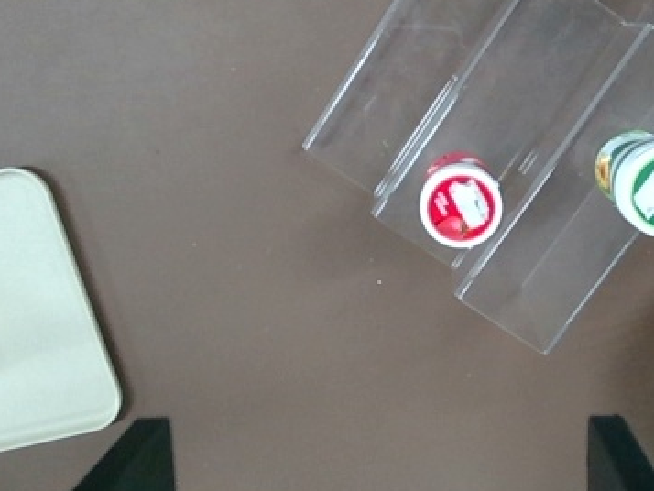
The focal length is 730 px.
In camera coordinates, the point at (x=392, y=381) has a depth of 0.669 m.
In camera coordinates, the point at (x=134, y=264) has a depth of 0.680 m.
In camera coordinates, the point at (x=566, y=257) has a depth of 0.564 m.
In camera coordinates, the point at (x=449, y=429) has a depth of 0.672 m.
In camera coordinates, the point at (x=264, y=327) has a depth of 0.676 m.
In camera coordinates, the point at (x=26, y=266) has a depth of 0.692 m.
